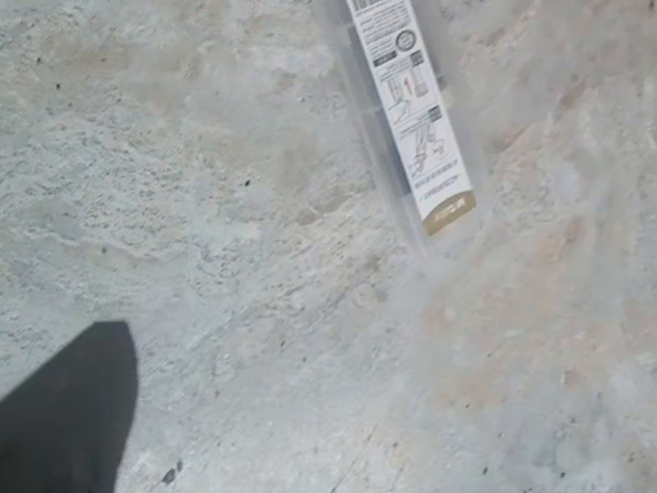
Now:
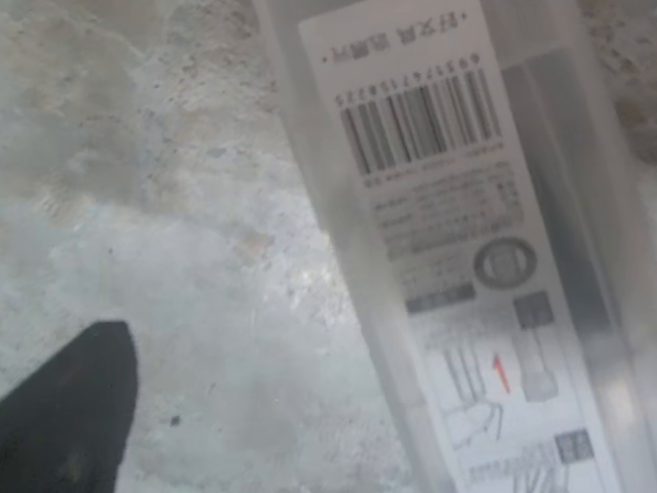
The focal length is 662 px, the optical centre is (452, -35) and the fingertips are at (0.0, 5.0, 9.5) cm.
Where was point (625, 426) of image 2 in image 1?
[452, 106]
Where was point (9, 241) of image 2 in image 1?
[163, 96]
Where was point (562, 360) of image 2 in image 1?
[428, 77]
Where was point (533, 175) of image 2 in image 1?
[412, 6]
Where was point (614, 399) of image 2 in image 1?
[447, 94]
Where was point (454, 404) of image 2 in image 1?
[392, 103]
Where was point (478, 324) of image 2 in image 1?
[398, 67]
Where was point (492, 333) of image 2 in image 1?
[403, 70]
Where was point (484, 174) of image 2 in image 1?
[396, 6]
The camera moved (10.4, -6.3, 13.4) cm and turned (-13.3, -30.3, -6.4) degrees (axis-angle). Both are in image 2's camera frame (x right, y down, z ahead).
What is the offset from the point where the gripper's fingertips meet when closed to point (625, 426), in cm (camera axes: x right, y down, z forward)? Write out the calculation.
Match in image 1: (452, 106)
Lens distortion: small
With the camera's turn undone = (452, 106) rotated by (13.3, 30.3, 6.4) degrees = (825, -23)
Parallax in y = -23 - 426 = -449 px
Pixels from centre = -23 - (-35) = 12 px
Depth = (focal length * move down - pixels from centre * move ahead) / parallax = (662 * (-6.3) - 12 * 13.4) / (-449) = (-4170.6 - 160.8) / (-449) = -4331.4 / (-449) = 9.6 cm
Right of the camera: about 2.5 cm
Down from the camera: about 6.3 cm
Offset = (right, down, depth) - fingertips = (2.5, 6.3, 9.6) - (0.0, 5.0, 9.5) = (2.5, 1.3, 0.1) cm
Would closing now pinch that exact spot? maybe
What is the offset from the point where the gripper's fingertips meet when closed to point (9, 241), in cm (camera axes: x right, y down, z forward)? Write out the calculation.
Match in image 1: (163, 96)
Lens distortion: small
With the camera's turn undone = (163, 96) rotated by (13.3, 30.3, 6.4) degrees = (529, -78)
Parallax in x = 529 - 9 = 520 px
Pixels from centre = 529 - 452 = 77 px
Depth = (focal length * move right - pixels from centre * move ahead) / parallax = (662 * 10.4 - 77 * 13.4) / 520 = (6884.8 - 1031.8) / 520 = 5853 / 520 = 11.3 cm
Right of the camera: about -7.6 cm
Down from the camera: about 4.3 cm
Offset = (right, down, depth) - fingertips = (-7.6, 4.3, 11.3) - (0.0, 5.0, 9.5) = (-7.6, -0.7, 1.8) cm
Would closing now pinch that exact spot? no
